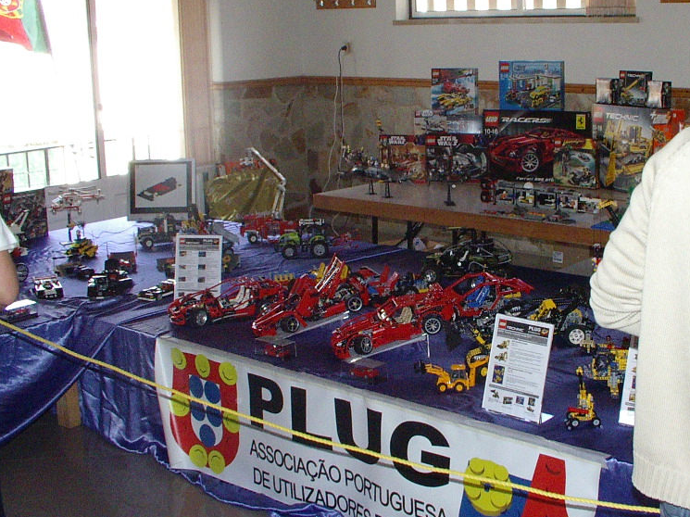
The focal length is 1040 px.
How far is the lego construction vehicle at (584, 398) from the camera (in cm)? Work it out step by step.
Endpoints: (578, 366), (598, 427)
Real size ≈ 18.5 cm
Apparent size = √((598 − 578)² + (427 − 366)²) = 64 px
Distance from the camera = focal length × real size ÷ apparent size = 1040 × 18.5 ÷ 64 = 300.6 cm
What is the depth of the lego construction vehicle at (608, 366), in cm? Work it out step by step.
Endpoints: (609, 336), (609, 393)
Real size ≈ 18.1 cm
Apparent size = 393 − 336 = 57 px
Distance from the camera = focal length × real size ÷ apparent size = 1040 × 18.1 ÷ 57 = 330.2 cm
